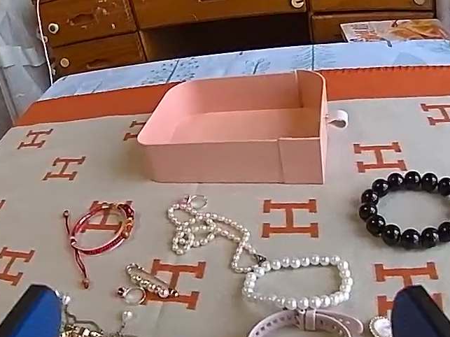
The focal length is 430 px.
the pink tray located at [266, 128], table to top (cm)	4.6
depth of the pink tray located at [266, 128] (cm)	45.9
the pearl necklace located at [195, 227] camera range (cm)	36.1
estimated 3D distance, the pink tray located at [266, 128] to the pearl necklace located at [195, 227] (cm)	15.3
